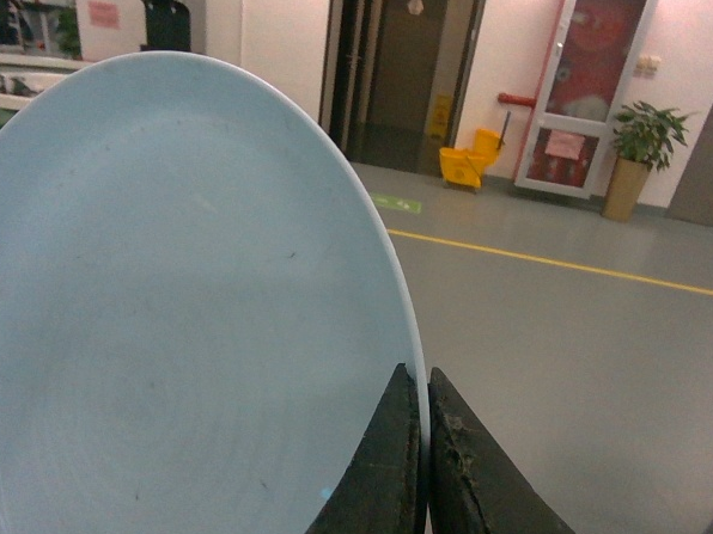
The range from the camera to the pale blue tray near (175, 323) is 5 inches.
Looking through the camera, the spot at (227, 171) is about 5 inches away.
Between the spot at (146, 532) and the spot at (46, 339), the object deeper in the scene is the spot at (46, 339).
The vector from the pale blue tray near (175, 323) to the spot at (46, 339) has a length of 2 inches.
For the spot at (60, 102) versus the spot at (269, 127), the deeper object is the spot at (60, 102).
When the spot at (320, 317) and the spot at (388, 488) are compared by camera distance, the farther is the spot at (320, 317).
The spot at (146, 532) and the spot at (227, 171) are 4 inches apart.
